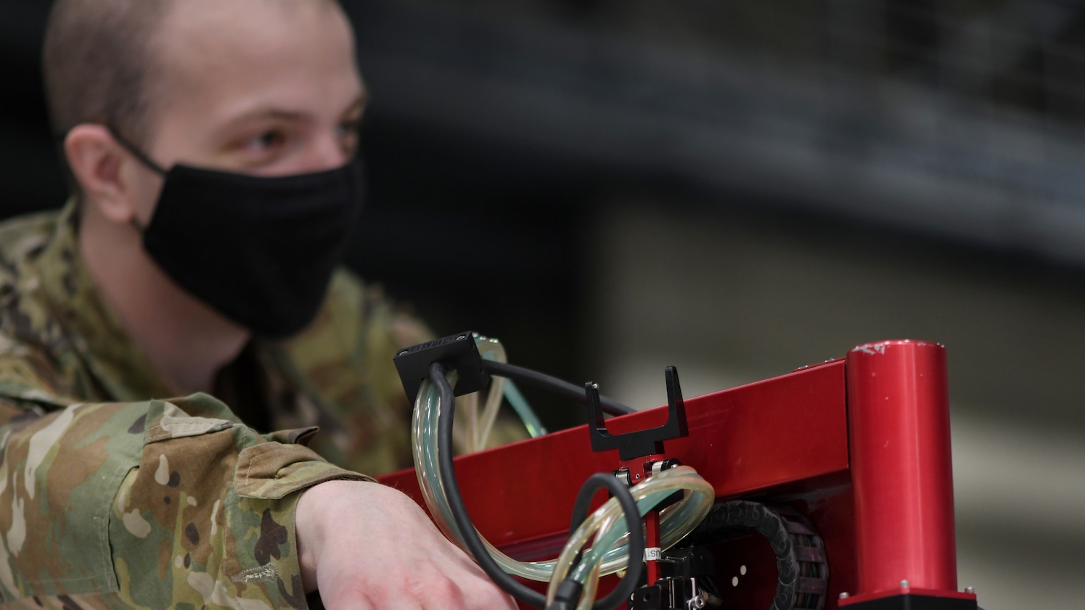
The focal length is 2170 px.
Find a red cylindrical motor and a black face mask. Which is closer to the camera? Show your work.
Red cylindrical motor: pixel (901, 466), depth ≈ 98.6 cm
Black face mask: pixel (254, 240), depth ≈ 148.5 cm
Compare the depths: 98.6 < 148.5
Answer: red cylindrical motor
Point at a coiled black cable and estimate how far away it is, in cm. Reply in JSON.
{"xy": [579, 511], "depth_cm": 97.9}
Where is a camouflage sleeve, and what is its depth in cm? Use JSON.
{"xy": [117, 524], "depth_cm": 111.7}
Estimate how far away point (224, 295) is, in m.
1.514
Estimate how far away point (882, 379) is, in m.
0.995
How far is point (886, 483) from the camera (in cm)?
98.6
